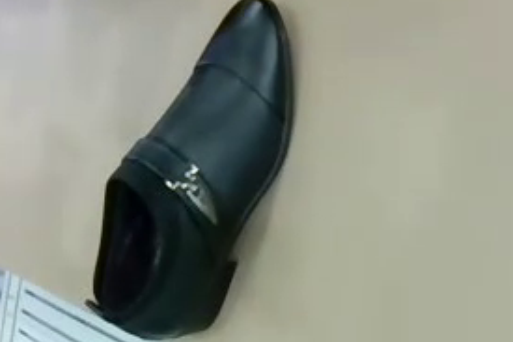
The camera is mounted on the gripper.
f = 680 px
Query: What would a ruler say the shoe at (183, 193) is, lengthwise, in inches? Tell me briefly.
Result: 10.5 inches, roughly.
Query: More than 8 inches wide: is that true of the shoe at (183, 193)?
Result: no
